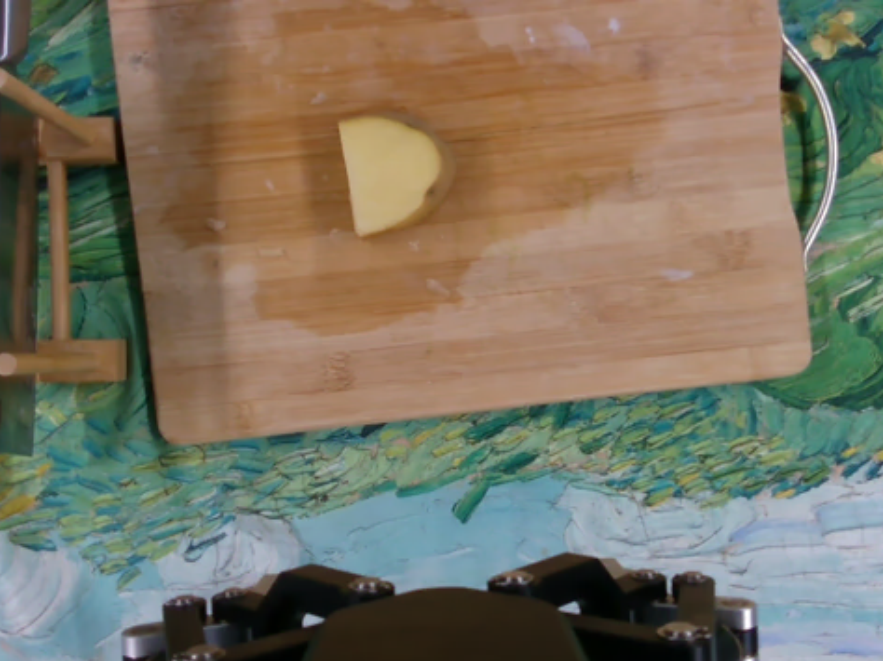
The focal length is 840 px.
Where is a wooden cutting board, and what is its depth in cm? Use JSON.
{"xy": [597, 272], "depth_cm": 43.2}
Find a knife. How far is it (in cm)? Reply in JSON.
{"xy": [0, 49], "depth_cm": 34.8}
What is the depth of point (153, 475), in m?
0.441
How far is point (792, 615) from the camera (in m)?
0.450
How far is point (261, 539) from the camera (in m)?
0.444
